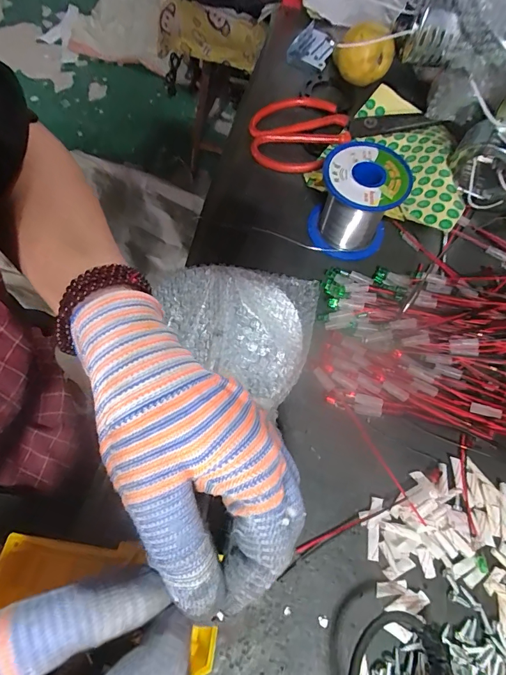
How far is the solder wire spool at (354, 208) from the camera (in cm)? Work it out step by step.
Opposite edges: (384, 146), (323, 252)
True size ≈ 9.8 cm
Apparent size = √((384 - 323)² + (252 - 146)²) = 122 px
Focal length ≈ 380 px
Depth = focal length × true size / apparent size = 380 × 9.8 / 122 = 30.5 cm
